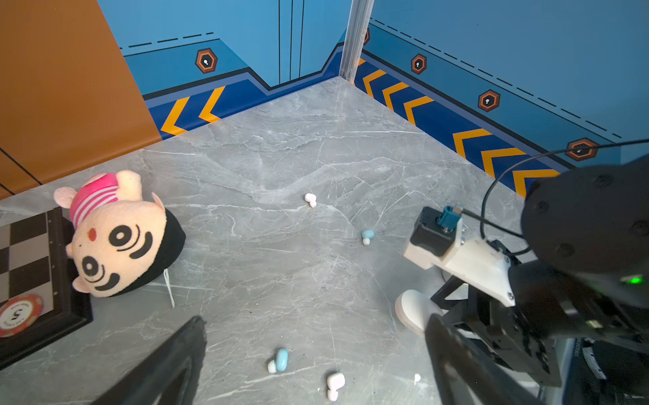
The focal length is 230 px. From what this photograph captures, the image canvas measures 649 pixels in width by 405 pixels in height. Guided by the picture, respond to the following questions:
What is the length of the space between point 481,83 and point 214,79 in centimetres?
61.7

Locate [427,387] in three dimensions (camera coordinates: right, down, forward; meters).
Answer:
(0.141, 0.224, 0.287)

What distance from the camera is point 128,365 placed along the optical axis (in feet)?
0.860

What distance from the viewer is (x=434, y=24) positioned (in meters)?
0.554

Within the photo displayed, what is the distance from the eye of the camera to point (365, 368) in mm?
291

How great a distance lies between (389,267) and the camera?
1.229 feet

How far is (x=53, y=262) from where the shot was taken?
0.279 metres

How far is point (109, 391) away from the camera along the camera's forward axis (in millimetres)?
61

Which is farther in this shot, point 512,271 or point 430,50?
point 430,50

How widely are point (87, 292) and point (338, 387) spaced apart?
1.040 ft

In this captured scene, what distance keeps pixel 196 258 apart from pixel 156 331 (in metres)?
0.094

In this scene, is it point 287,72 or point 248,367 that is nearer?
point 248,367

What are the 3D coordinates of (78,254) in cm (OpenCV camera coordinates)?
(-26.6, 5.9, 25.4)

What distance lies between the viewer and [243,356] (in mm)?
281

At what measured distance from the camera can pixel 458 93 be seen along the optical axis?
1.899 ft

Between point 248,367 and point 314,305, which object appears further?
point 314,305

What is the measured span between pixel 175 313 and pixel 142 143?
35.3cm

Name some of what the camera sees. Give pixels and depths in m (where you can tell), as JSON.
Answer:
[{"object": "cream plush toy", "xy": [119, 241], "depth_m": 0.253}, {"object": "blue wall", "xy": [492, 42], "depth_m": 0.492}, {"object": "red poker chip", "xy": [19, 315]}]
